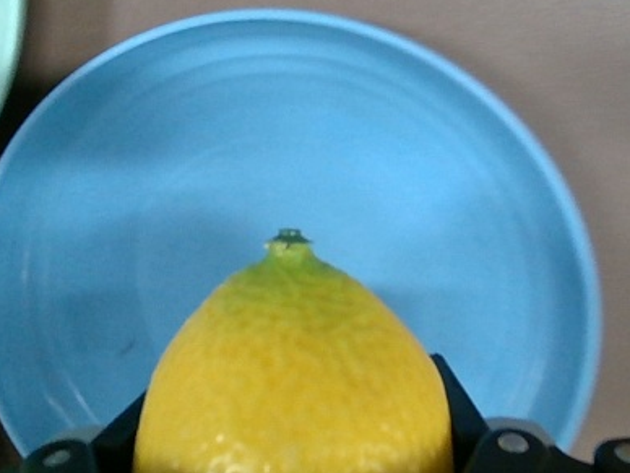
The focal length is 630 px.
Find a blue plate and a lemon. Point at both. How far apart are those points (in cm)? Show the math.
Blue plate: at (229, 127), depth ~ 20.3 cm
Lemon: at (294, 412), depth ~ 9.8 cm
Difference in the image plane ~ 5.7 cm
Depth difference = 20.3 - 9.8 = 10.5 cm
Straight-line distance = sqrt(difference in the image plane**2 + depth difference**2) = sqrt(5.7**2 + 10.5**2) = 11.9 cm
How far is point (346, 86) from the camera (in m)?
0.19
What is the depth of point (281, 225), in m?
0.21
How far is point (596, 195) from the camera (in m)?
0.21
